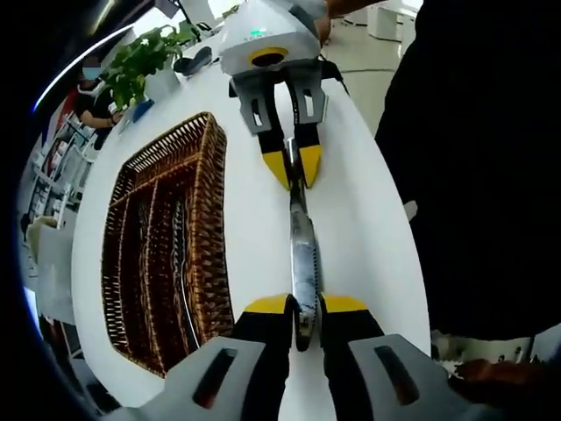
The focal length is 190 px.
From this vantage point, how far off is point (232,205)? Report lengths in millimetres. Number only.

211

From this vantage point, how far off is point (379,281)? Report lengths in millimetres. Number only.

157

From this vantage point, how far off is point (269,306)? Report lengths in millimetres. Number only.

96

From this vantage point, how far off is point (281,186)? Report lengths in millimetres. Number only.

208

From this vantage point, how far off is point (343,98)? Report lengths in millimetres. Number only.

250

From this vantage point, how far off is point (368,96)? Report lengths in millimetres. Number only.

1227

